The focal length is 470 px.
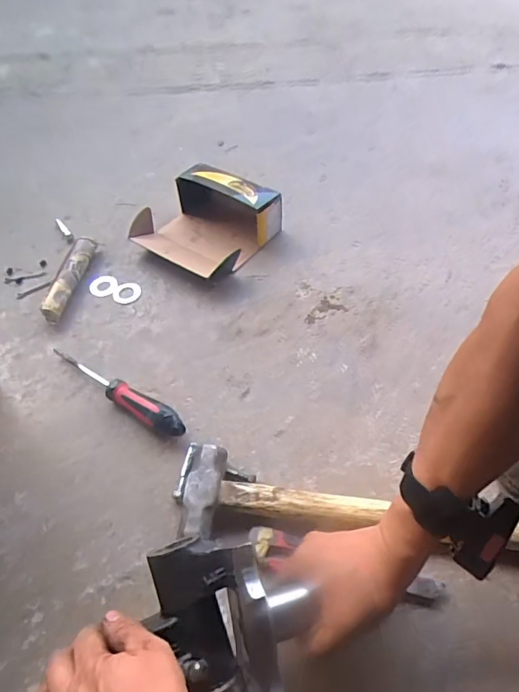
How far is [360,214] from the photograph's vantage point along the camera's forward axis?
31.98 inches

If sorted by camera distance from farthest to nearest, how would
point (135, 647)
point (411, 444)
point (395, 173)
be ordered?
point (395, 173), point (411, 444), point (135, 647)

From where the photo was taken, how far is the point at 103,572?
0.481 m

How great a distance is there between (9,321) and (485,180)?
831mm

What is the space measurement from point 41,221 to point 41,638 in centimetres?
63.8

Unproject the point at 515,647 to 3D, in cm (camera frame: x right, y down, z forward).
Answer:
(23.1, 27.2, 42.6)

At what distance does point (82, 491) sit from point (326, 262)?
0.467m

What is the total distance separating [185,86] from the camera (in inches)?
43.79

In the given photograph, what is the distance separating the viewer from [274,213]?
73.7 centimetres

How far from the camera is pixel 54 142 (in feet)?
3.372

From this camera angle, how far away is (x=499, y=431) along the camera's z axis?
33.7 centimetres

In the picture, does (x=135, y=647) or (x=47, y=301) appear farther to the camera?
(x=47, y=301)

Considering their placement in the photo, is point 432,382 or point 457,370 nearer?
point 457,370

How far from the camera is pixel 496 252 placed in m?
0.728

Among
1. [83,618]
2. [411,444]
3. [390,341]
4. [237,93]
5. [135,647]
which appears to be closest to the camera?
[135,647]

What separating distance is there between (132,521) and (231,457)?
0.420 feet

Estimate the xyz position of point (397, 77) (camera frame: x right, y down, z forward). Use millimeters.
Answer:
(330, -641, 1128)

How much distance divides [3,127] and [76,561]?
0.957m

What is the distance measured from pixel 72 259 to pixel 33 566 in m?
0.421

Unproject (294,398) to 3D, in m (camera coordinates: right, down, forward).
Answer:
(0.044, 0.066, 0.597)

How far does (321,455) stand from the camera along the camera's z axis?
21.55 inches

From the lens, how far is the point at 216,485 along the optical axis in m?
0.492

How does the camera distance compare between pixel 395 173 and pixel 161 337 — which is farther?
pixel 395 173
